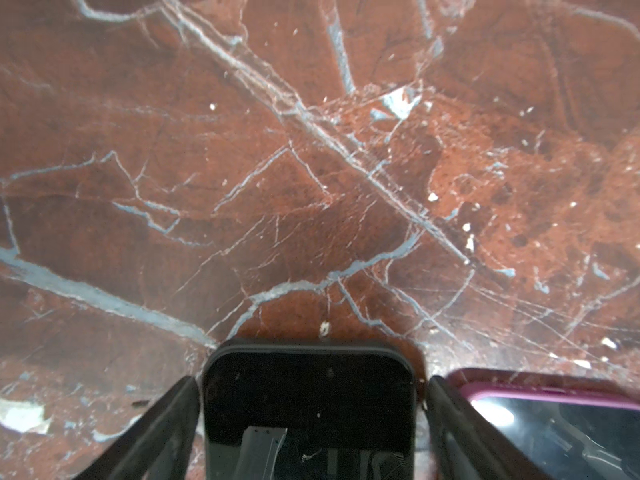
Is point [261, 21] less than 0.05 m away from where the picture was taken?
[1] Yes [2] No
[2]
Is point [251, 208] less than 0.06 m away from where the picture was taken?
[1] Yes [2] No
[2]
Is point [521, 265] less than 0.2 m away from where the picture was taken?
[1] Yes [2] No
[1]
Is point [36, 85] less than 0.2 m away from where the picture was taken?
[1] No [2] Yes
[2]
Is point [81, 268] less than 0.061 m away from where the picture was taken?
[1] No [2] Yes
[1]
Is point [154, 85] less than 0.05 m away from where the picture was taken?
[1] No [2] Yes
[1]
